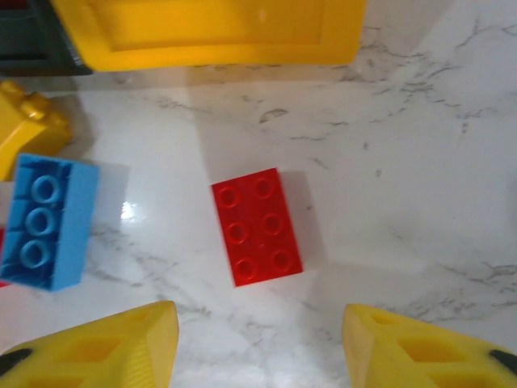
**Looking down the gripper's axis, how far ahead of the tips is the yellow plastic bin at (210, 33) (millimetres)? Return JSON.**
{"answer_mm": 77}

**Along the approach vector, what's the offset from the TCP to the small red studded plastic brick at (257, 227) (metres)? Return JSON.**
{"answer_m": 0.051}

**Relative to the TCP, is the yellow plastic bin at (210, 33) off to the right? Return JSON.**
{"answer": false}

